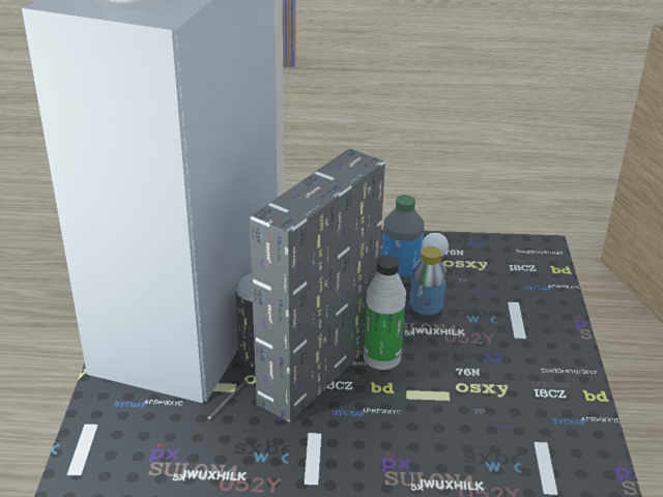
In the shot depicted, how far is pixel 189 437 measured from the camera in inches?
47.99

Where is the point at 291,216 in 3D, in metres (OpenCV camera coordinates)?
(-0.046, -0.037, 1.096)

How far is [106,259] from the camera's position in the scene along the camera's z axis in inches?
46.38

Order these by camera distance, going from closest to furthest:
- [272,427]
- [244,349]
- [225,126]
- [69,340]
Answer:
[225,126] → [272,427] → [244,349] → [69,340]

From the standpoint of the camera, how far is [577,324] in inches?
55.97

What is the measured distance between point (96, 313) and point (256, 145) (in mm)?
307

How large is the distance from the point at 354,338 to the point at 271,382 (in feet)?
0.502

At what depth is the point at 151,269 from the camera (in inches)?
45.81

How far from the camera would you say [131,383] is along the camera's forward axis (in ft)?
4.249

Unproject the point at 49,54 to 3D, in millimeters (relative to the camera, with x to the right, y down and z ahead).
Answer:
(-310, -213, 1032)

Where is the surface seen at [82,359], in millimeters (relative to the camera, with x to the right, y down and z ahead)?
(-725, 324, 2737)

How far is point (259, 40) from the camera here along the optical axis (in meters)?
1.206

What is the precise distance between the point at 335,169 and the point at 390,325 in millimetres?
240

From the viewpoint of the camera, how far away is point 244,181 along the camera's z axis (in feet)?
4.114

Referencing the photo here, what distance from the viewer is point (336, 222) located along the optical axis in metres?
1.156

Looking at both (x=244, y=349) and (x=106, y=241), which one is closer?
(x=106, y=241)

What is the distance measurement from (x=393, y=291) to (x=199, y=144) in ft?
1.129

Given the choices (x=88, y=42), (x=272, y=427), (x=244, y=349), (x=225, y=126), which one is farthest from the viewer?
(x=244, y=349)

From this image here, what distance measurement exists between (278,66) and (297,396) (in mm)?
1665

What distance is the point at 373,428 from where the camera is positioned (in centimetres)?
123.8

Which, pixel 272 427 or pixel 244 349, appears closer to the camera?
pixel 272 427

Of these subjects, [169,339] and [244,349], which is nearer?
[169,339]

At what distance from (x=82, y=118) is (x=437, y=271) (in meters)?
0.566
